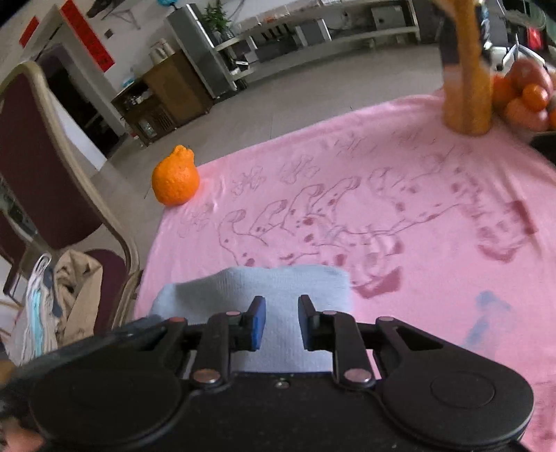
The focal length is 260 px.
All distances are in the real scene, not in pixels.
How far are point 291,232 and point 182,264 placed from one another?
181mm

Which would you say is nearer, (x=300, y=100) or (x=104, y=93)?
(x=300, y=100)

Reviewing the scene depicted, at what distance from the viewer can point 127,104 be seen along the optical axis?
71.15 inches

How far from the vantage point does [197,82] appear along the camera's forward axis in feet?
5.94

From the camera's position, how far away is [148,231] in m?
1.27

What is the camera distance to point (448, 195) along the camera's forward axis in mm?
269

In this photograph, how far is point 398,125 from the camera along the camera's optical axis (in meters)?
0.37

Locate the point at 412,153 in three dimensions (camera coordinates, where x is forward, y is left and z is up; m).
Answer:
(0.330, -0.187, 0.127)

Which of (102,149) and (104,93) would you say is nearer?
(104,93)

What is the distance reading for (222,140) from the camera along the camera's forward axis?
1.49m

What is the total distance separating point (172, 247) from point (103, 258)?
0.16m

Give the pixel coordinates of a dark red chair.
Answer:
(41, 167)

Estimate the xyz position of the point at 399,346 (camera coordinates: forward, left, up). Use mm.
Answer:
(68, -35, -32)

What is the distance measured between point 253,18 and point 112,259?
6.876ft

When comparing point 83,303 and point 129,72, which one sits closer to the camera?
point 83,303

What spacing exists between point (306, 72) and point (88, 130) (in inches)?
130.88

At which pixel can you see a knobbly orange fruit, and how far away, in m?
[175,180], 0.427 m

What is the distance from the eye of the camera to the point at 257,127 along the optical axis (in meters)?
1.41

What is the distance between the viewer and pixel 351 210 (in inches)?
12.37
